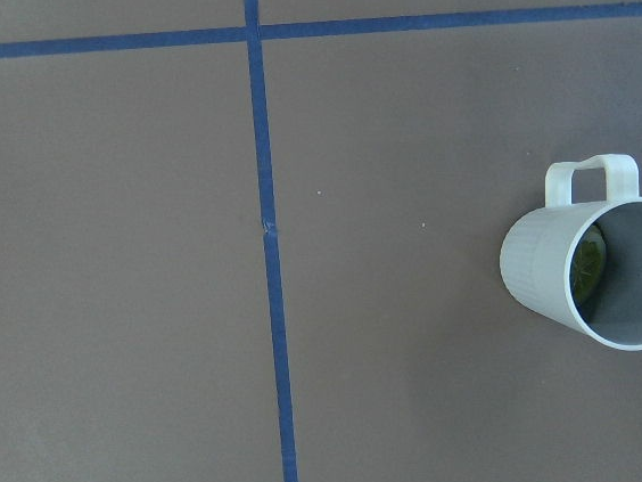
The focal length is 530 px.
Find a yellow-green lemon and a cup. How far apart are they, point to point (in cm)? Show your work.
Yellow-green lemon: at (589, 270), depth ~ 36.7 cm
Cup: at (546, 261), depth ~ 31.3 cm
Gap across the image ~ 5.4 cm
Depth gap = 36.7 - 31.3 = 5.4 cm
Straight-line distance = sqrt(gap across the image**2 + depth gap**2) = sqrt(5.4**2 + 5.4**2) = 7.6 cm
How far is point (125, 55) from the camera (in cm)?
36.2
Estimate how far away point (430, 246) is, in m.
0.38
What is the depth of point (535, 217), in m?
0.35
